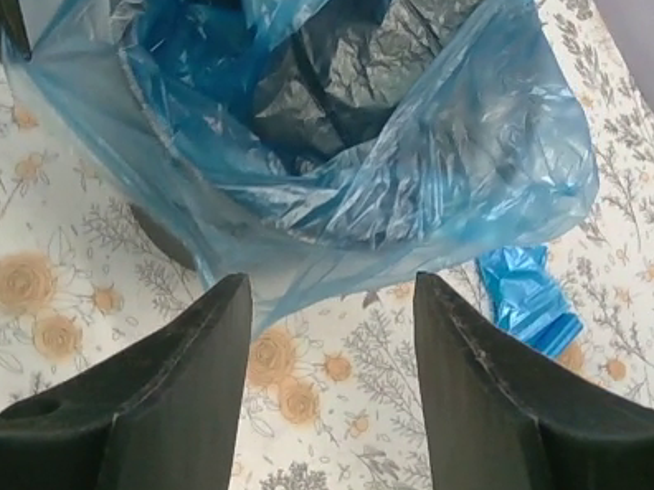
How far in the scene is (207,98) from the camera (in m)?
0.267

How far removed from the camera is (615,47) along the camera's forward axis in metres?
0.649

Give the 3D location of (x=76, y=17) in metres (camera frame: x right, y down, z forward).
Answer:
(-0.098, -0.089, 0.249)

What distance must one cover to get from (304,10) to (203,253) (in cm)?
10.7

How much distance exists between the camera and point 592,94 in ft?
2.054

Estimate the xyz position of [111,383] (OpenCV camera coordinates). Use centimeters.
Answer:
(-2.8, 1.8, 8.5)

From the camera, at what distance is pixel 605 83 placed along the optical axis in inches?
24.99

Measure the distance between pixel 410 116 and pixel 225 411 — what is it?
0.166 m

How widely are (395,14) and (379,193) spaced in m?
0.098

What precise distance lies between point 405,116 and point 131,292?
27.1cm

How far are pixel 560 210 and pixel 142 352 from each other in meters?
0.187

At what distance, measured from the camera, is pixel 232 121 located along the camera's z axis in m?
0.270

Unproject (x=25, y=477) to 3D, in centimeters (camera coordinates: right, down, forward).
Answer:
(-2.3, 1.7, 5.0)

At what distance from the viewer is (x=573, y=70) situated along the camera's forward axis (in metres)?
0.624

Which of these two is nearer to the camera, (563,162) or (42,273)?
(563,162)

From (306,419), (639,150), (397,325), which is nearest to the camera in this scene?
(306,419)

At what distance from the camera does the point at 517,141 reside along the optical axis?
0.822 ft

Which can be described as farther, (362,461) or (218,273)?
(362,461)

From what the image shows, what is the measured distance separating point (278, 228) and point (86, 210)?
26.0 cm

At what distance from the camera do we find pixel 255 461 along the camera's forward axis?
0.462 meters

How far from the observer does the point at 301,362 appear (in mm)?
484

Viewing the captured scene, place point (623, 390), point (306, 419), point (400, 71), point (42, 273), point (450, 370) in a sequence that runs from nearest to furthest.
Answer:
point (450, 370) → point (400, 71) → point (42, 273) → point (306, 419) → point (623, 390)

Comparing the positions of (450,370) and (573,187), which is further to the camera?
(573,187)
